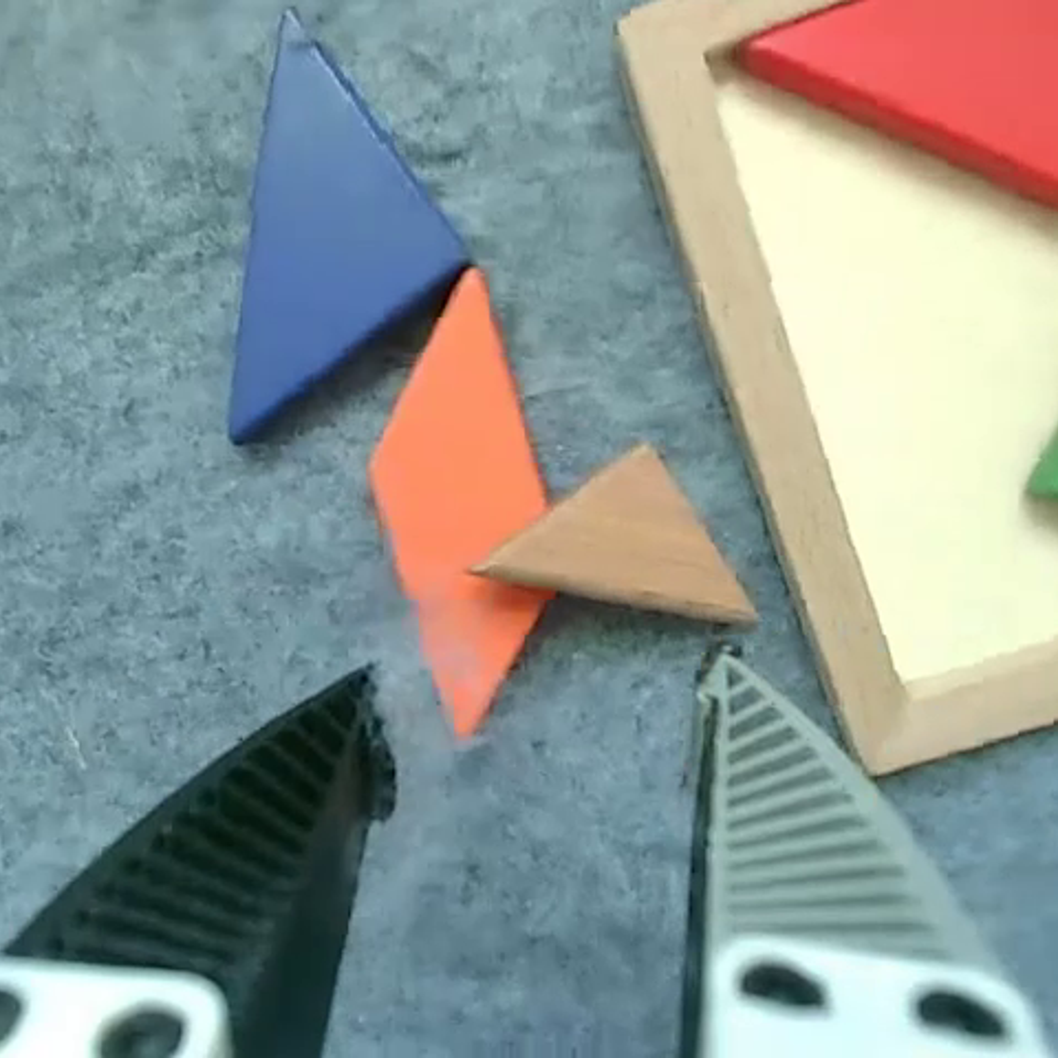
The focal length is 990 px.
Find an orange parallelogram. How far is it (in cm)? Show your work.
Location: (455, 488)
Endpoints: (383, 528), (542, 482)
Size in the image = sqrt((542 - 383)^2 + (528 - 482)^2) = 166 px
Physical size: about 2.5 cm
Depth = focal length * physical size / size in the image = 990 * 2.5 / 166 = 14.9 cm
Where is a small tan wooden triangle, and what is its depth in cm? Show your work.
Location: (624, 545)
Endpoints: (612, 603), (641, 445)
Size in the image = sqrt((641 - 612)^2 + (603 - 445)^2) = 161 px
Physical size: about 2.4 cm
Depth = focal length * physical size / size in the image = 990 * 2.4 / 161 = 14.8 cm
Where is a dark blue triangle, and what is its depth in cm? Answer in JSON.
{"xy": [327, 245], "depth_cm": 14.7}
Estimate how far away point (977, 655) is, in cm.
14.9
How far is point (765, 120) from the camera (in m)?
0.144
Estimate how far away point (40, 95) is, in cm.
15.8
